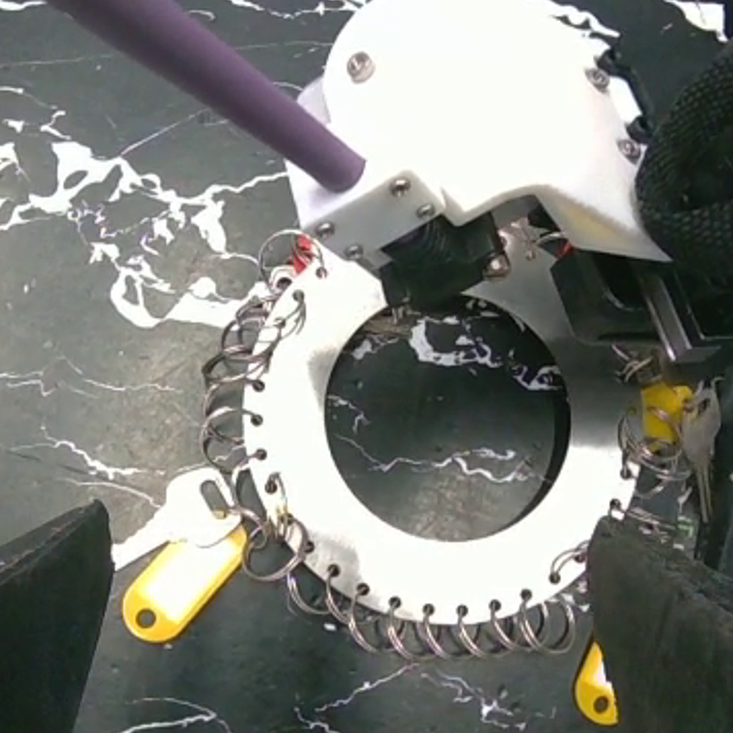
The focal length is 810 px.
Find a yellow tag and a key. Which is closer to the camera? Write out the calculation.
Yellow tag: pixel (179, 582), depth: about 26.1 cm
Key: pixel (703, 417), depth: about 29.9 cm
Comparison: 26.1 < 29.9
Closer: yellow tag
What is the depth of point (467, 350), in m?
0.289
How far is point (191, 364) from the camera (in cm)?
27.5
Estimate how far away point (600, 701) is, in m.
0.273
